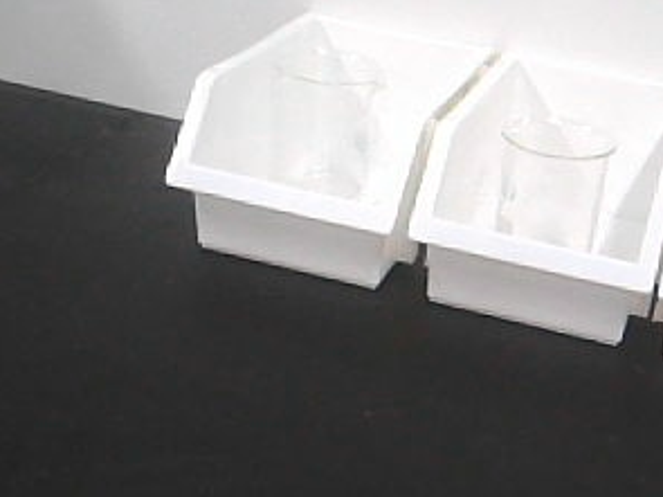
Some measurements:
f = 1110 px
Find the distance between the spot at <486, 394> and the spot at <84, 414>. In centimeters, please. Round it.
22 cm
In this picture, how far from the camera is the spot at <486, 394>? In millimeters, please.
626 mm
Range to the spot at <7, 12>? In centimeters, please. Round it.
100 cm
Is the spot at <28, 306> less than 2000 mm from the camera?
yes
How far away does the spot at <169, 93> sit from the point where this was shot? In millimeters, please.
977 mm
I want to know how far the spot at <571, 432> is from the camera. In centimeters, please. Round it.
60 cm
